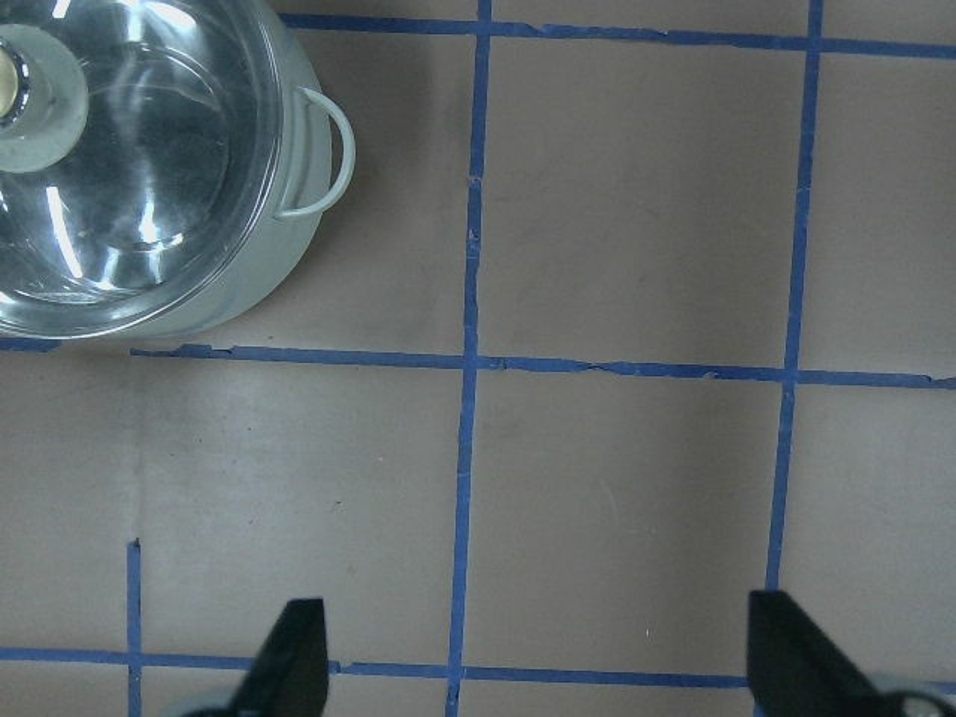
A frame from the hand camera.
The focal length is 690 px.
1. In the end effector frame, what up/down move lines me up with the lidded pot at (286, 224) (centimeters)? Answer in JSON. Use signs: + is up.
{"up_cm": 11.0}
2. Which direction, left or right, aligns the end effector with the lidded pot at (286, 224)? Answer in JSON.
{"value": "left"}
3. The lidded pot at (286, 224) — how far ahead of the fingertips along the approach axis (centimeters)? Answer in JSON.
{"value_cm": 24.6}
